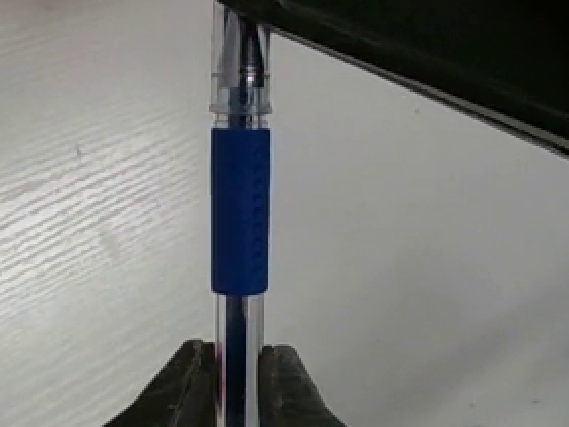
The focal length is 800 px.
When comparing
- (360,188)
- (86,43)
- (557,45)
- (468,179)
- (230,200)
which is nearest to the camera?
(557,45)

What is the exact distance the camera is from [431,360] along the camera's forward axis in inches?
13.41

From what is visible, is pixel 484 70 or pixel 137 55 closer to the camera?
pixel 484 70

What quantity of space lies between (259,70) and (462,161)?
26.7 centimetres

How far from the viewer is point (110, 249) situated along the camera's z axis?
0.30 meters

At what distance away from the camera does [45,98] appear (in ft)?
1.05

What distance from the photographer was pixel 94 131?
1.057 ft

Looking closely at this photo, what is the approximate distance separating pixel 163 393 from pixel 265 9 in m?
0.06

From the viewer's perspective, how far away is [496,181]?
0.39m

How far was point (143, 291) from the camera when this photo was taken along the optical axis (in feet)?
1.00

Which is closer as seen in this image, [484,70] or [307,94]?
[484,70]

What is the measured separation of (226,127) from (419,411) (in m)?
0.22

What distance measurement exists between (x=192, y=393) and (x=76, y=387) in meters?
0.18

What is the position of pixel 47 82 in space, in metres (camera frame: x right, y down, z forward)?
(-0.096, -0.052, 0.323)

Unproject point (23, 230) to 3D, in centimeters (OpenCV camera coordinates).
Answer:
(-9.8, 0.7, 29.5)

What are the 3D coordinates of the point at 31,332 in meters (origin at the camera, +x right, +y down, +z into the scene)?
(-0.091, 0.043, 0.281)

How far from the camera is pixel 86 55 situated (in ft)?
1.10

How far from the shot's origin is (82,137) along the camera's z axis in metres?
0.32

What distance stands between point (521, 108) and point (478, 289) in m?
0.26

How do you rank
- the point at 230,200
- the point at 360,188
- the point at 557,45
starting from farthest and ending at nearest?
the point at 360,188 > the point at 230,200 > the point at 557,45

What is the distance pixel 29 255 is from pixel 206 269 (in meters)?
0.07

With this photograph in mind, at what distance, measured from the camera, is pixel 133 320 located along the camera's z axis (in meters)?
0.30

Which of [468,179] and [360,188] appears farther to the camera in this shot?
[468,179]
